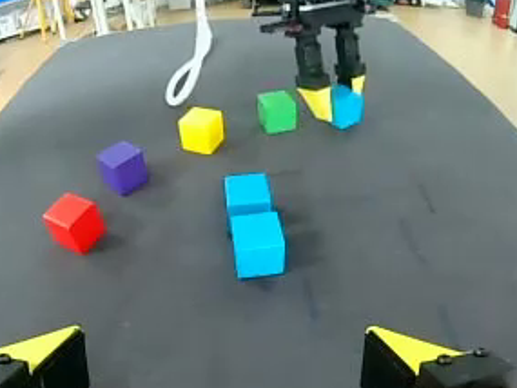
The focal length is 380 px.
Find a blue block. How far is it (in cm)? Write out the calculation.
Position in the image: (256, 234)
Edges: (255, 215), (261, 275)
Size in the image = sqrt((261 - 255)**2 + (275 - 215)**2) = 60 px
Real size ~ 3.8 cm
Distance = focal length * real size / size in the image = 380 * 3.8 / 60 = 24.1 cm
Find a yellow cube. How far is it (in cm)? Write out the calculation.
Position in the image: (200, 129)
Edges: (201, 107), (201, 153)
Size in the image = 153 - 107 = 46 px
Real size ~ 4.2 cm
Distance = focal length * real size / size in the image = 380 * 4.2 / 46 = 34.7 cm
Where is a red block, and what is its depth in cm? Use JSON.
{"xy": [75, 225], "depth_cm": 25.2}
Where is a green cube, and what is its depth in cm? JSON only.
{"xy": [276, 104], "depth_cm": 35.9}
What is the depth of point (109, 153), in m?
0.312
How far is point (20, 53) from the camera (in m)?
3.237
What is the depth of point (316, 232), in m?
0.271
